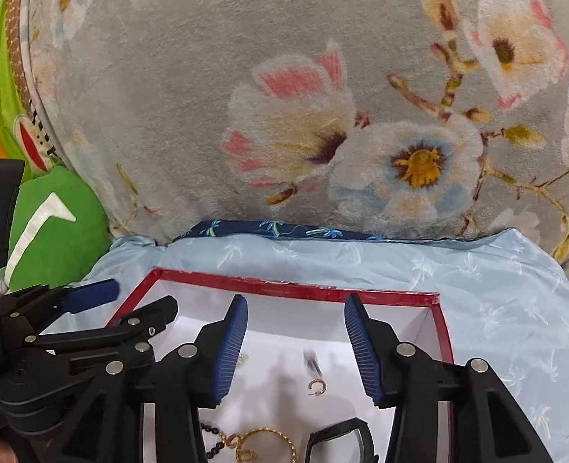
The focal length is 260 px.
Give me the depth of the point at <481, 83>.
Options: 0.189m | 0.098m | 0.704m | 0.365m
0.189m
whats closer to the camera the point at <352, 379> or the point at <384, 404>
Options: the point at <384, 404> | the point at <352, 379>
the point at <384, 404>
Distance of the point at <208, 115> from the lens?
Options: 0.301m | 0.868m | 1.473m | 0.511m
0.301m
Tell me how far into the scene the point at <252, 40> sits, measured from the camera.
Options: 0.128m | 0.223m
0.223m
